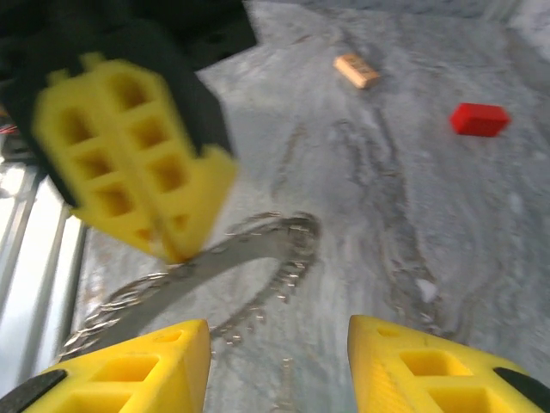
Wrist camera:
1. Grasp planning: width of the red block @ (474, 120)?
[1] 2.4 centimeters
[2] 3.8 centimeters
[2]
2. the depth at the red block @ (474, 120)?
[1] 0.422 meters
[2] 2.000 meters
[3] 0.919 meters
[1]
